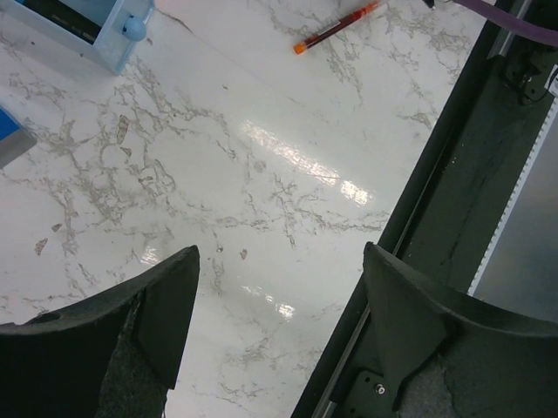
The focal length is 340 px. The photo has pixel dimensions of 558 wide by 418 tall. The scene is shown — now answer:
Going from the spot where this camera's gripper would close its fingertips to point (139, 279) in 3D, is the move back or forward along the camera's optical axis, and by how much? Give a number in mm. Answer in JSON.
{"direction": "back", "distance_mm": 46}

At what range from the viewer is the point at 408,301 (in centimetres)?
9.6

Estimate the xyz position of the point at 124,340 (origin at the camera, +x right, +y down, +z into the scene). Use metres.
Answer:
(-0.037, 0.031, 0.079)

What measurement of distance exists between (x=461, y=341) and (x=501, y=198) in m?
0.467

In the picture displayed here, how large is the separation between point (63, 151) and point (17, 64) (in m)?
0.078

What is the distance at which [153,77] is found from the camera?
32.0cm

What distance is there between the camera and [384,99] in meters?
0.396

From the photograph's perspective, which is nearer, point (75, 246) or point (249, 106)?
point (75, 246)

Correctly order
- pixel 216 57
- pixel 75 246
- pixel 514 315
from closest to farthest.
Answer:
pixel 514 315
pixel 75 246
pixel 216 57

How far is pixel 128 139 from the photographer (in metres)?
0.318

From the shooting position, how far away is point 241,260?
1.177ft

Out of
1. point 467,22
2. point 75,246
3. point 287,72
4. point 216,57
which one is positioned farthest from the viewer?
point 467,22

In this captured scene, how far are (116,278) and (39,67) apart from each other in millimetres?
198

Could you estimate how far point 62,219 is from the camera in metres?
0.306

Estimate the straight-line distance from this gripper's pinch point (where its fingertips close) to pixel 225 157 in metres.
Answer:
0.217

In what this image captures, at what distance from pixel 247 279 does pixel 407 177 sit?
22.6 centimetres

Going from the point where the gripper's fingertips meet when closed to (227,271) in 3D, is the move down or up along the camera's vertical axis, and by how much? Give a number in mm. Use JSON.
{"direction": "down", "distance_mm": 45}

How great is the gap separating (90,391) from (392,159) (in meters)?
0.390

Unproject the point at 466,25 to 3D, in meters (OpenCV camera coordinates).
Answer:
(0.228, -0.231, 0.424)

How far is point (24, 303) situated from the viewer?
0.990 ft

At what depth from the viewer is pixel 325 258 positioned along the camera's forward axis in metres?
0.388

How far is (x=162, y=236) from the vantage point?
13.12 inches

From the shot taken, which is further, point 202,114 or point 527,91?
point 527,91

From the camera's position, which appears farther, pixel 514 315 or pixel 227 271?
pixel 227 271

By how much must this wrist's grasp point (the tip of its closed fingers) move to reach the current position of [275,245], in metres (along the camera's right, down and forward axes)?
(-0.008, 0.019, 0.220)

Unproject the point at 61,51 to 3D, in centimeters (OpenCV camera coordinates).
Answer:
(-19.5, -13.9, 29.6)

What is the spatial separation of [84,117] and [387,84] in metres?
0.320
